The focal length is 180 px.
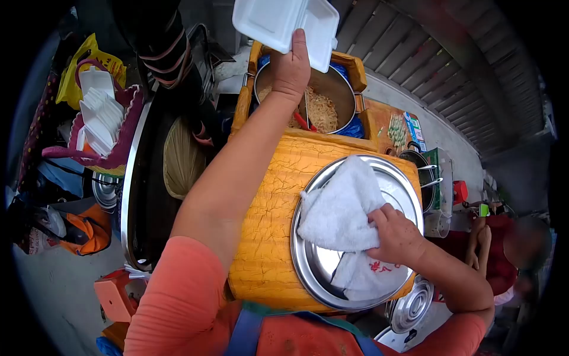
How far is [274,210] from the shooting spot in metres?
0.354

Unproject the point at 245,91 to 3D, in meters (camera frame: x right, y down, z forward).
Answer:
(-0.113, -0.269, 0.461)

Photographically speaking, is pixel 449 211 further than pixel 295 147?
Yes

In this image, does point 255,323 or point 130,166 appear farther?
point 130,166

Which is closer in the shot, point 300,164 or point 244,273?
point 244,273

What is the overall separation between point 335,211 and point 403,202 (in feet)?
0.640

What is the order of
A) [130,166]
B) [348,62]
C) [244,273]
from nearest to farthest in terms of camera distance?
[130,166] → [244,273] → [348,62]

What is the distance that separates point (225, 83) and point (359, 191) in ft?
2.590

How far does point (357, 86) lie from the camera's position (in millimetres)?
566

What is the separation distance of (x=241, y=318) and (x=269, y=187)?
0.792ft

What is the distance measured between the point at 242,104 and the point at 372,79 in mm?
1785

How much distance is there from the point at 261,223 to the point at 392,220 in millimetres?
248

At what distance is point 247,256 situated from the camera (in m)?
0.328

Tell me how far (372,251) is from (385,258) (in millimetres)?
33

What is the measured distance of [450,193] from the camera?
0.710 metres

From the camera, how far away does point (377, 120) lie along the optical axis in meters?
0.878

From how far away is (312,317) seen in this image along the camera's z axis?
0.244 metres

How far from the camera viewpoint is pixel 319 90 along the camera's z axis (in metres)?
0.771

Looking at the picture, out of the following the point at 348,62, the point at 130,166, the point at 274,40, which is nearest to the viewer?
the point at 274,40

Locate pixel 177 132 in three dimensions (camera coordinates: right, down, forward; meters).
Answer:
(-0.285, -0.141, 0.404)

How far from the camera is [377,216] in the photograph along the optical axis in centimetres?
30.5

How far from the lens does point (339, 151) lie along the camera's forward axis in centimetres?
39.4

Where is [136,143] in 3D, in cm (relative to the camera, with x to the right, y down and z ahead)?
(-27.3, -7.8, 24.4)
